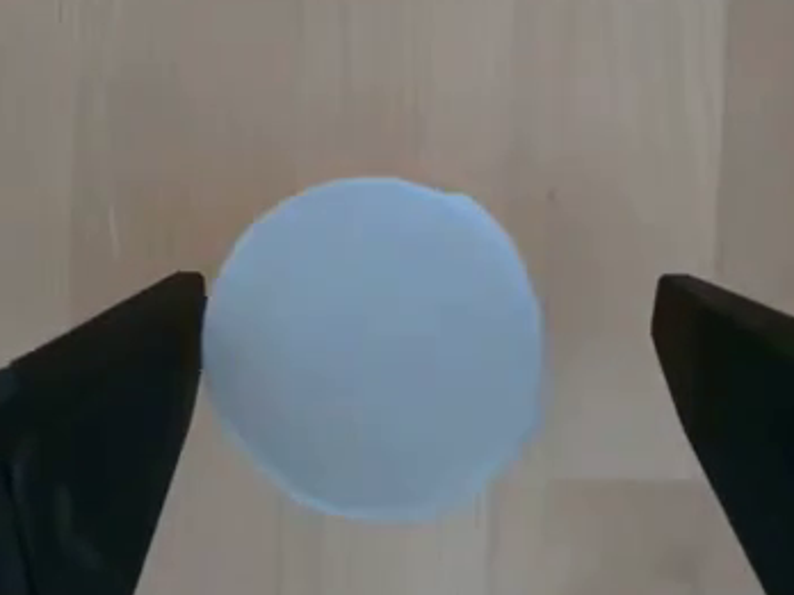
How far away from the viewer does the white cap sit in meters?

0.094

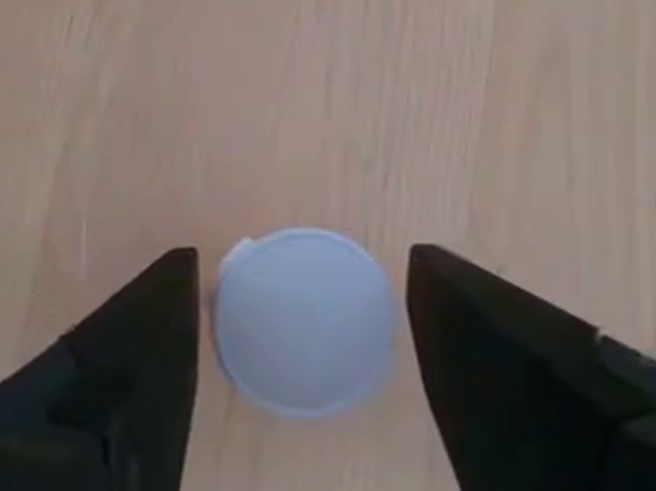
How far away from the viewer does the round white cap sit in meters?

0.103

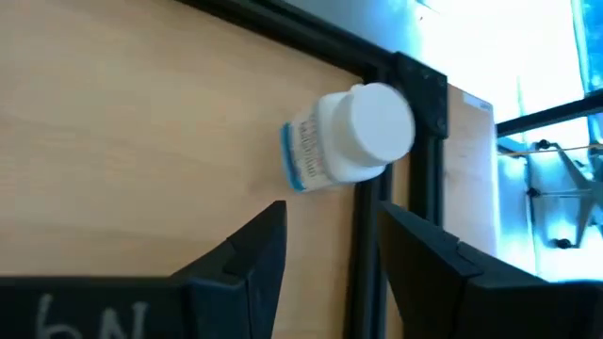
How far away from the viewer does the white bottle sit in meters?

0.143

